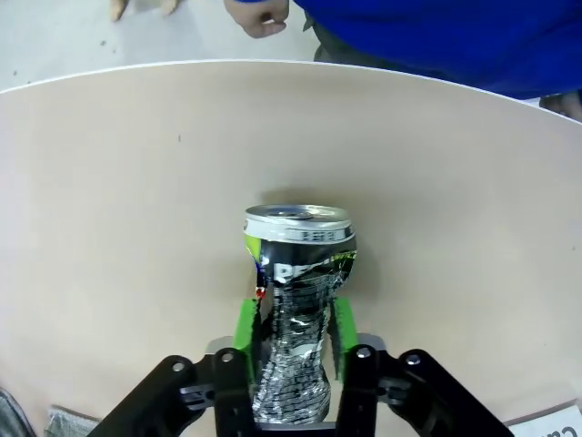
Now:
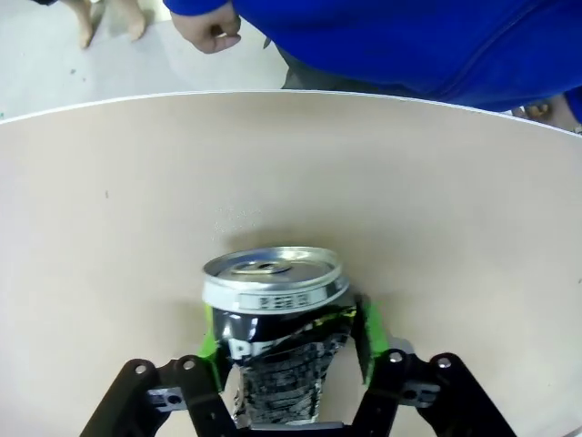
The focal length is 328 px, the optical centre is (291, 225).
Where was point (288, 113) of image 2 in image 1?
[339, 84]
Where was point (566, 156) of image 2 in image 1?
[568, 141]
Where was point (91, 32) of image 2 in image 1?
[122, 5]
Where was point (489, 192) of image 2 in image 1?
[499, 163]
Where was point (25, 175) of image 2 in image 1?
[96, 123]
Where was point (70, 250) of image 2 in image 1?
[137, 190]
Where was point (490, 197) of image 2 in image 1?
[500, 167]
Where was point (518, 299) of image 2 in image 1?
[522, 259]
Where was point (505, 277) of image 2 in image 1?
[510, 238]
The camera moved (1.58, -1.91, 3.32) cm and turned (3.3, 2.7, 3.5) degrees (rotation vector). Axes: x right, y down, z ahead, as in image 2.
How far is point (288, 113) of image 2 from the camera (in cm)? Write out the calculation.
In image 1: (339, 84)
Lens distortion: too large to triangulate
Estimated depth ≈ 14.7 cm
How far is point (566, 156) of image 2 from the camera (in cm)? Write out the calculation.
In image 1: (568, 141)
Lens distortion: too large to triangulate
Estimated depth ≈ 15.2 cm
